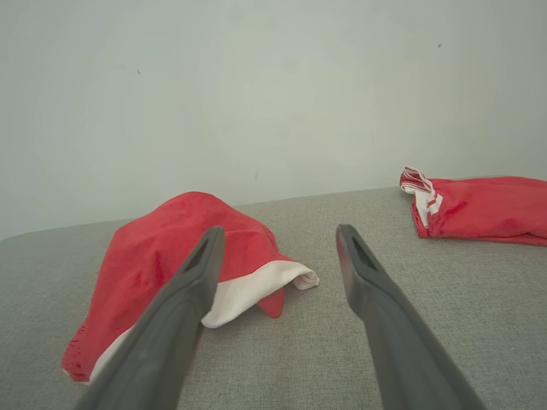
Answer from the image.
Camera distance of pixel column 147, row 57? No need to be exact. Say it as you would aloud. five hundred seventy-six millimetres
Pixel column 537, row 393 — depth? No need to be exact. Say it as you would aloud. one hundred fifty-one millimetres
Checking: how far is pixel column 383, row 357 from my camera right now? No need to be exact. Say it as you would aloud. sixty-four millimetres
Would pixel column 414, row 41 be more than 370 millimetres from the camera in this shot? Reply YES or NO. YES
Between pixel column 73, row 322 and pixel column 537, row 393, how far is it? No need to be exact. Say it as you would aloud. three hundred seventy-nine millimetres
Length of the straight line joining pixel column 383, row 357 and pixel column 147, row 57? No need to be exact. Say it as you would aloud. six hundred sixty-four millimetres
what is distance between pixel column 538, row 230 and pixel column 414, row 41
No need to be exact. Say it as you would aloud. four hundred thirteen millimetres
